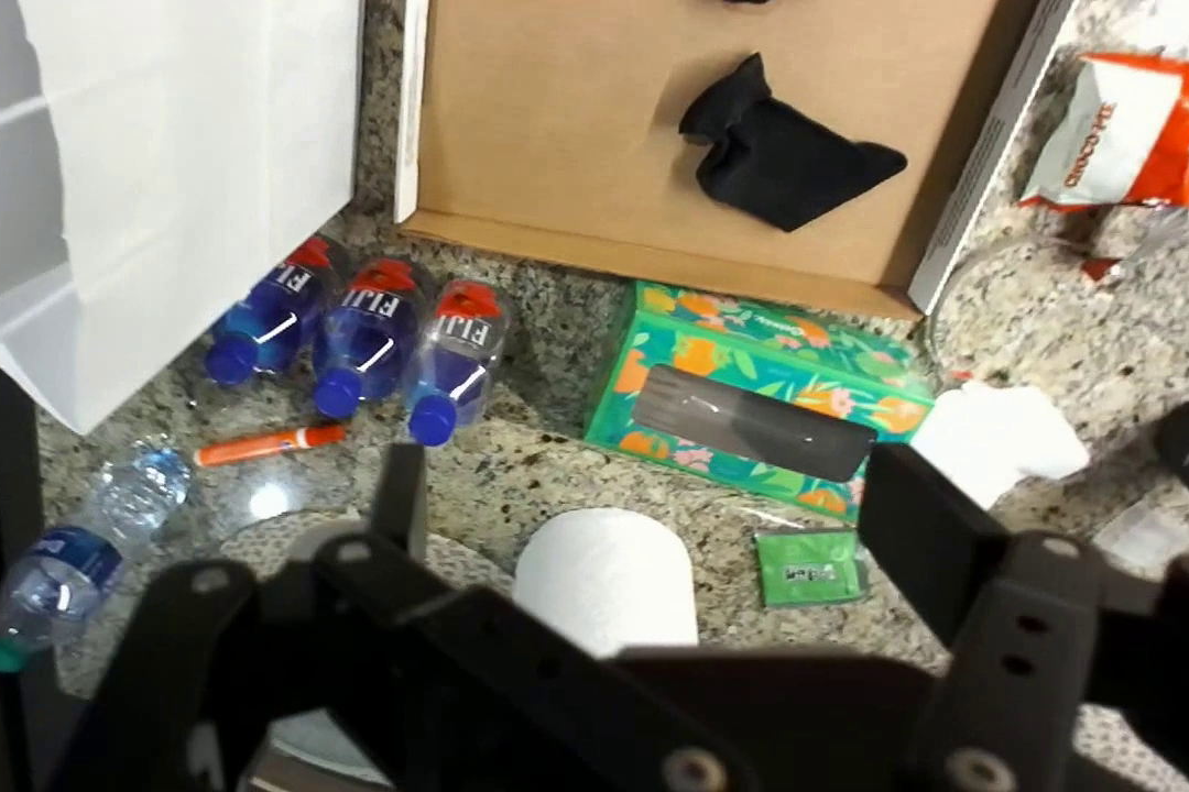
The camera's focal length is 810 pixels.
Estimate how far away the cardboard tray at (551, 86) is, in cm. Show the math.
Actual span ≈ 40.8 cm
Opposite edges: (399, 158), (1001, 158)
Span in the image = 1001 − 399 = 602 px
Distance from the camera = focal length × actual span ÷ span in the image = 810 × 40.8 ÷ 602 = 54.9 cm
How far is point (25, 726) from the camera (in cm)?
236.4
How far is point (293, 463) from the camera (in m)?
0.642
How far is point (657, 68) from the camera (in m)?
0.557
